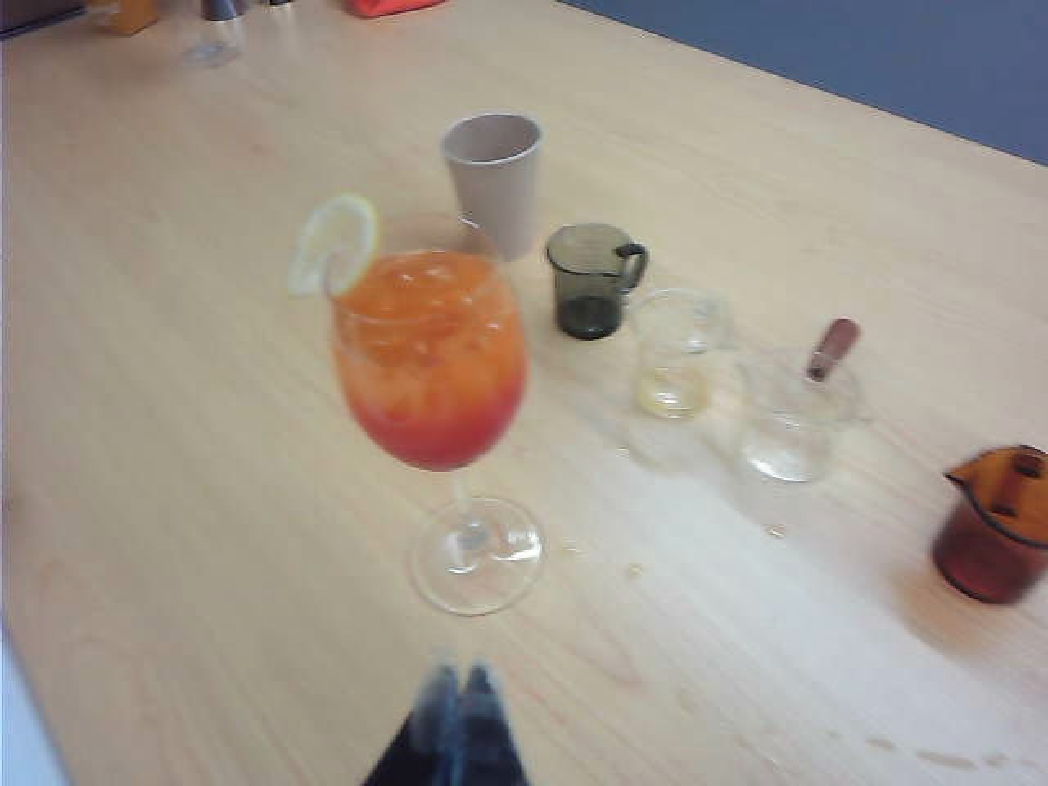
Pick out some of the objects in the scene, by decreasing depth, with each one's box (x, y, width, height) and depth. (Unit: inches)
- gray cup: [442, 113, 100, 147], 23.2 in
- small dark glass pitcher: [545, 224, 103, 115], 21.1 in
- small clear glass pitcher: [627, 288, 105, 131], 20.9 in
- small clear glass pitcher: [740, 349, 130, 132], 18.3 in
- small dark glass pitcher: [933, 445, 115, 158], 13.8 in

